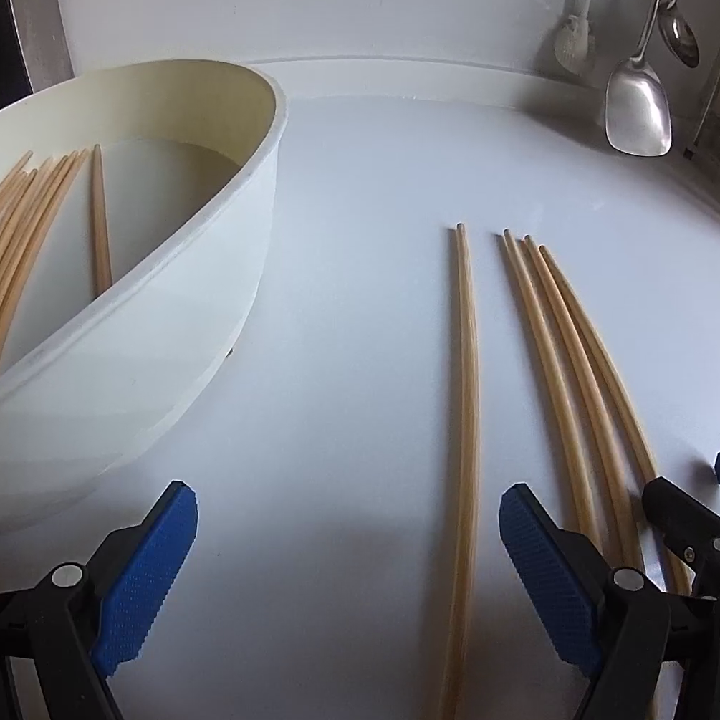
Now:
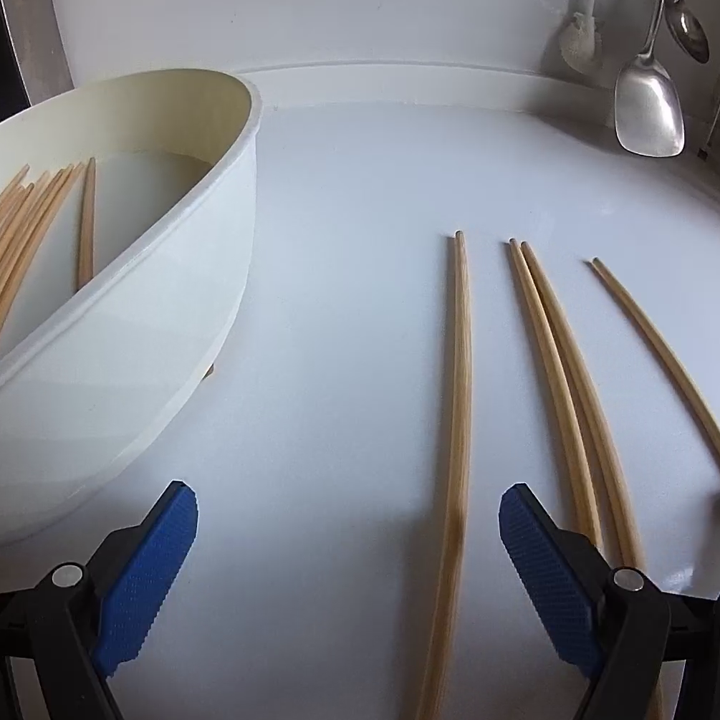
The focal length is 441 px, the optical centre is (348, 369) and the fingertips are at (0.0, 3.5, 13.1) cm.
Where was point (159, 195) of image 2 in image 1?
[168, 184]
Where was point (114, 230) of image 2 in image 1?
[126, 218]
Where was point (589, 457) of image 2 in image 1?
[586, 452]
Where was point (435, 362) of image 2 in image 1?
[441, 350]
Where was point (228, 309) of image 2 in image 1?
[250, 298]
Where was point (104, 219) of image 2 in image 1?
[115, 207]
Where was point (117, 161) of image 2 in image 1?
[123, 149]
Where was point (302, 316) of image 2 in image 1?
[313, 307]
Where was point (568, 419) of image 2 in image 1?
[565, 415]
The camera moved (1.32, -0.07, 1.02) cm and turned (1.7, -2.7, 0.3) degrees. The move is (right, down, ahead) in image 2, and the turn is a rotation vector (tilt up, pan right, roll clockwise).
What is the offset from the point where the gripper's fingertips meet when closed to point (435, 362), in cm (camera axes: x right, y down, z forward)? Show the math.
Match in image 1: (441, 350)
Lens distortion: small
Without the rotation = (441, 350) rotated by (-1.7, 2.7, -0.3) degrees = (463, 362)
Parallax in x = 463 - 435 = 28 px
Pixels from centre = 463 - 348 = 115 px
Depth = (focal length * move right - pixels from centre * move ahead) / parallax = (441 * 1.32 - 115 * 1.02) / 28 = (582.12 - 117.3) / 28 = 464.82 / 28 = 16.6 cm
Right of the camera = (x - centre x) * depth / focal length = (435 - 348) * 16.6 / 441 = 3.3 cm
Down from the camera = (y - centre y) * depth / focal length = (362 - 369) * 16.6 / 441 = -0.3 cm
Offset = (right, down, depth) - fingertips = (3.3, -0.3, 16.6) - (0.0, 3.5, 13.1) = (3.3, -3.8, 3.5) cm
Between the fingers? no
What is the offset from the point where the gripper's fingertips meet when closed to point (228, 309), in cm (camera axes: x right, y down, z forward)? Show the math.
Match in image 1: (250, 298)
Lens distortion: small
Without the rotation = (250, 298) rotated by (-1.7, 2.7, -0.3) degrees = (272, 312)
Parallax in x = 272 - 228 = 44 px
Pixels from centre = 272 - 348 = -76 px
Depth = (focal length * move right - pixels from centre * move ahead) / parallax = (441 * 1.32 - (-76) * 1.02) / 44 = (582.12 - (-77.52)) / 44 = 659.64 / 44 = 15.0 cm
Right of the camera = (x - centre x) * depth / focal length = (228 - 348) * 15.0 / 441 = -4.1 cm
Down from the camera = (y - centre y) * depth / focal length = (309 - 369) * 15.0 / 441 = -2.0 cm
Offset = (right, down, depth) - fingertips = (-4.1, -2.0, 15.0) - (0.0, 3.5, 13.1) = (-4.1, -5.5, 1.9) cm
Between the fingers? no
